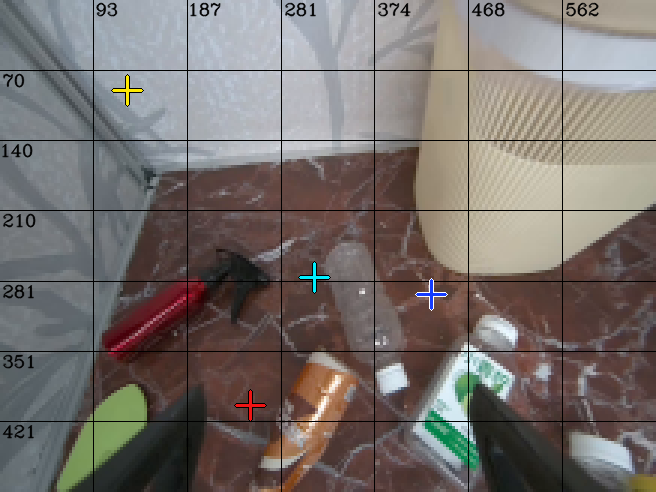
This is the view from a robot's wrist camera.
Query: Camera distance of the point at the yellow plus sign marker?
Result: about 44.4 centimeters
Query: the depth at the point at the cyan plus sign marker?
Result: about 39.1 centimeters
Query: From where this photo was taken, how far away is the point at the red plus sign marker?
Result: about 31.9 centimeters
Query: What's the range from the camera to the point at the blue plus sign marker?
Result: about 36.2 centimeters
